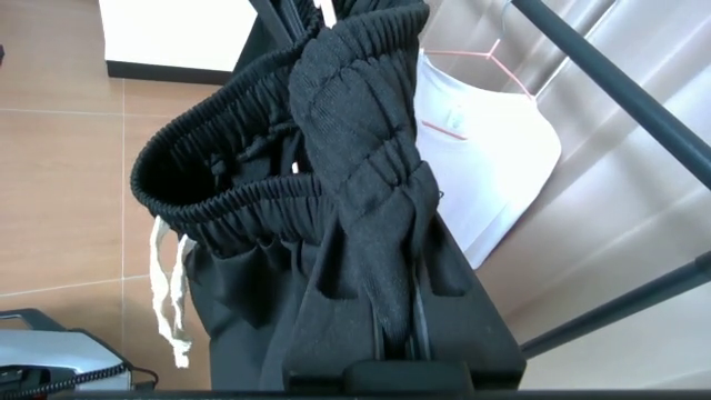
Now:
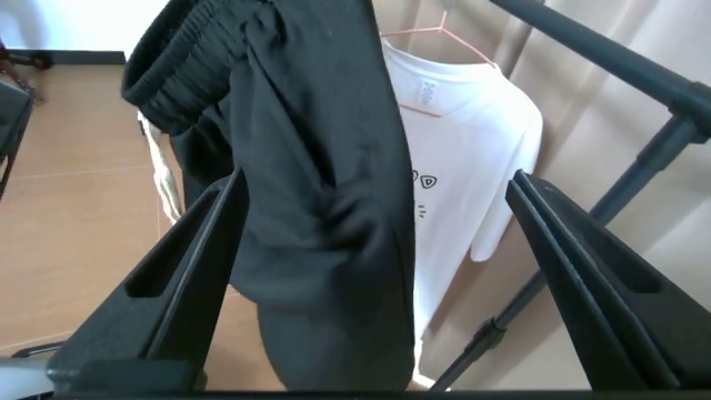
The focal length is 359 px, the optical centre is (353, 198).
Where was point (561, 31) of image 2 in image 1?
[633, 103]
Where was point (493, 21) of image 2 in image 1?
[523, 37]
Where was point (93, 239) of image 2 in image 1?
[47, 191]
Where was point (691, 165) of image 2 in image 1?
[698, 234]
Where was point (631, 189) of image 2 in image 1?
[677, 283]
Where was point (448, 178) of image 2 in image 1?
[453, 195]
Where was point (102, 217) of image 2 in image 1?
[58, 166]
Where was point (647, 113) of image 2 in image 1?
[667, 173]
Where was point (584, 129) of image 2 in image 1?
[599, 174]
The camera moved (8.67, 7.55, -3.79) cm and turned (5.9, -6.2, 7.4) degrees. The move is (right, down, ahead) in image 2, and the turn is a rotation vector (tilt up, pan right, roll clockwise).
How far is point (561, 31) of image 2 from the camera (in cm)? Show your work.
Same point in image 1: (633, 103)
Lens distortion: small
With the camera's turn undone = (633, 103) rotated by (-5.9, 6.2, -7.4) degrees = (678, 95)
Shift in x = 678 - 561 = 117 px
Pixels from centre = 678 - 353 = 325 px
Depth = (focal length · move right - pixels from centre · move ahead) / shift = (359 · 8.67 - 325 · (-3.79)) / 117 = (3112.53 - (-1231.75)) / 117 = 4344.28 / 117 = 37.1 cm
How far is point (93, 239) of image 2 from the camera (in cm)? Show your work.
Same point in image 1: (47, 191)
Lens distortion: small
With the camera's turn undone = (47, 191) rotated by (-5.9, 6.2, -7.4) degrees = (110, 261)
Shift in y = 261 - 239 = 22 px
Pixels from centre = 261 - 198 = 63 px
Depth = (focal length · move down - pixels from centre · move ahead) / shift = (359 · 7.55 - 63 · (-3.79)) / 22 = (2710.45 - (-238.77)) / 22 = 2949.22 / 22 = 134.1 cm
